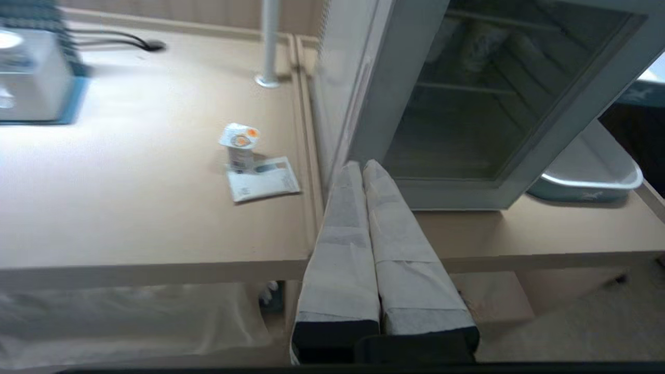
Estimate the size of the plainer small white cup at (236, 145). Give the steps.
Physical span ≈ 7.9 cm
Opposite edges: (232, 166), (242, 124)
Span in pixels = √((242 − 232)² + (166 − 124)²) = 43 px
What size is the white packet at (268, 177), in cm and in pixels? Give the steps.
Physical span ≈ 11.8 cm
Opposite edges: (229, 184), (293, 173)
Span in pixels = √((293 − 229)² + (184 − 173)²) = 65 px
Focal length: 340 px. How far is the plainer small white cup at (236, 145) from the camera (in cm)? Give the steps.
Depth = focal length × physical span ÷ span in pixels = 340 × 7.9 ÷ 43 = 62.5 cm
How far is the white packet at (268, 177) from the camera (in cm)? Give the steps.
Depth = focal length × physical span ÷ span in pixels = 340 × 11.8 ÷ 65 = 61.7 cm
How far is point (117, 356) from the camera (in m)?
0.821
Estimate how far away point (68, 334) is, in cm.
81.6
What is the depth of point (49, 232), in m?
0.492
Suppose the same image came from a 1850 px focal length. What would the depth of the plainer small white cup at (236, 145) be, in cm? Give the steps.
Depth = focal length × physical span ÷ span in pixels = 1850 × 7.9 ÷ 43 = 339.9 cm
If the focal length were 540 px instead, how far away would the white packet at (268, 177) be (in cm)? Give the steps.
Depth = focal length × physical span ÷ span in pixels = 540 × 11.8 ÷ 65 = 98.0 cm
